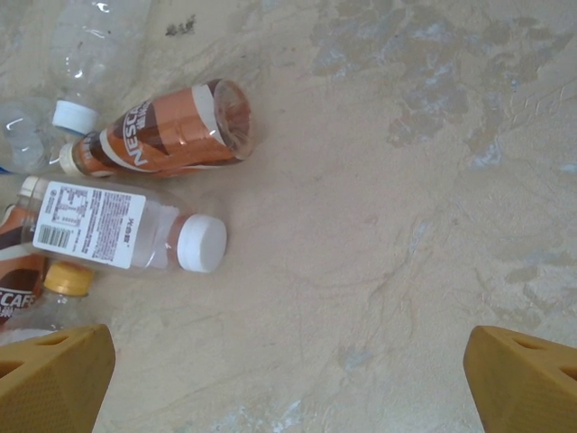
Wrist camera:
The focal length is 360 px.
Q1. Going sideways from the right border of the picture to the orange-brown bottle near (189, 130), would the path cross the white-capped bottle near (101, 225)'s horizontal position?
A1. no

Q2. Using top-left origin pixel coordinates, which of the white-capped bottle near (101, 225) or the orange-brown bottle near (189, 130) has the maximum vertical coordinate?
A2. the white-capped bottle

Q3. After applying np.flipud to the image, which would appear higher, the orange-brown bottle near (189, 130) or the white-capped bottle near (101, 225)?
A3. the white-capped bottle

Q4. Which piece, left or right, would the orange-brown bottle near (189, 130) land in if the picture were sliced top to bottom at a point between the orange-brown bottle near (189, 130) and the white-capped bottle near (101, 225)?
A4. right

